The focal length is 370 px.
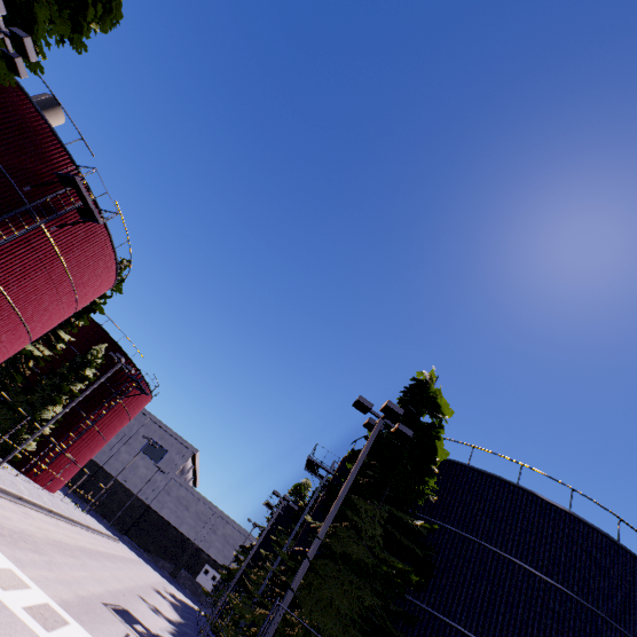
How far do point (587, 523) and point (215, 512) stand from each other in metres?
56.3

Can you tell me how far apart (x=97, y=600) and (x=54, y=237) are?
16.5 meters

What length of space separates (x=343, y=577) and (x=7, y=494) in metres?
17.1

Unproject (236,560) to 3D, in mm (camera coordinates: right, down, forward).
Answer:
(-9539, 28085, 41619)

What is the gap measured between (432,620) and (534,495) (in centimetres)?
670

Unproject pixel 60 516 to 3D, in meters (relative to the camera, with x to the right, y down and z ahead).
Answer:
(-17.57, 13.45, 24.13)

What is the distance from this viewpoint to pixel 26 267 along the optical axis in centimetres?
1798

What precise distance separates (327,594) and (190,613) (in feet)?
96.6

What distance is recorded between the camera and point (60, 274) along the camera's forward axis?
1978 cm

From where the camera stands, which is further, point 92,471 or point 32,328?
point 92,471

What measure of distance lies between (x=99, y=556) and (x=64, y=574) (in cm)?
1194

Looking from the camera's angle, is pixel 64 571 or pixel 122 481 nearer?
pixel 64 571

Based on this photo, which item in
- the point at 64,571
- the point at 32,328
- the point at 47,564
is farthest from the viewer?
the point at 32,328

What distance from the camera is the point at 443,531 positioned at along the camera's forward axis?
15.3m

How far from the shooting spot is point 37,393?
89.1ft

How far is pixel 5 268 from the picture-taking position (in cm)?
1710

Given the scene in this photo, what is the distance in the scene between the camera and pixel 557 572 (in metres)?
14.0

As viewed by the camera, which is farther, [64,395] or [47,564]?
[64,395]

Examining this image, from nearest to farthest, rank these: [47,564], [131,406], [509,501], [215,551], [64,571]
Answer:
[47,564], [64,571], [509,501], [131,406], [215,551]

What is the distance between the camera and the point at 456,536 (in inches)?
594

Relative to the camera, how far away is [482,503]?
52.0 feet

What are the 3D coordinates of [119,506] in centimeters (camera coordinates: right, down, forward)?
(-3111, 2952, 5580)

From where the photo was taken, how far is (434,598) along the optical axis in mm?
13641
